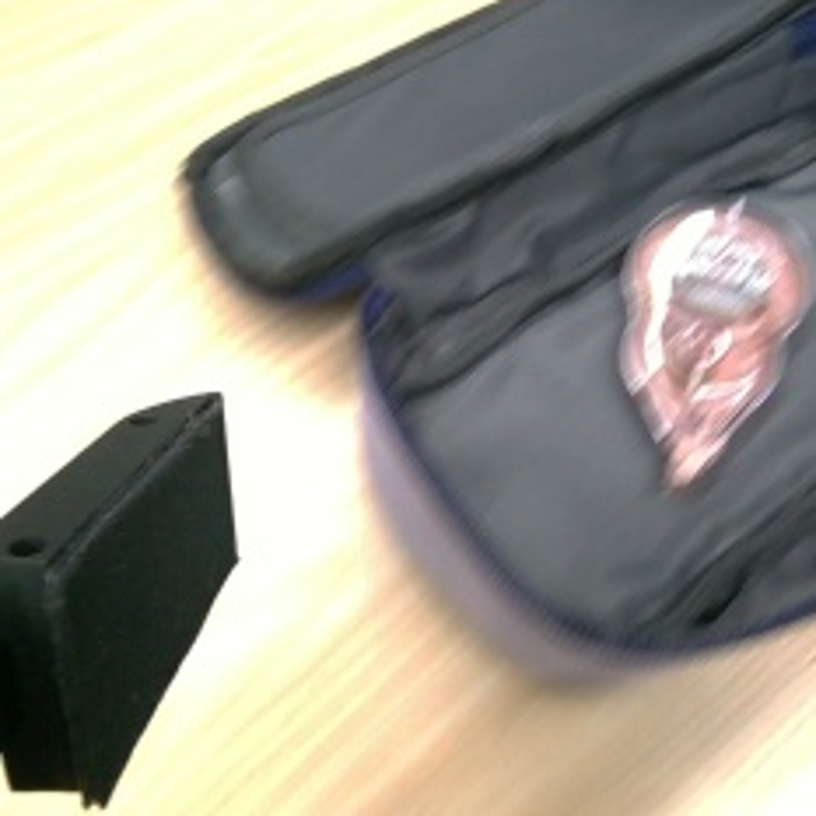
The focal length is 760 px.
Please work out how wide the correction tape is. Use cm. Just the number. 4.7
Work out how far the correction tape at (x=719, y=264) is from the case at (x=453, y=183). Use cm. Just the number. 8.5
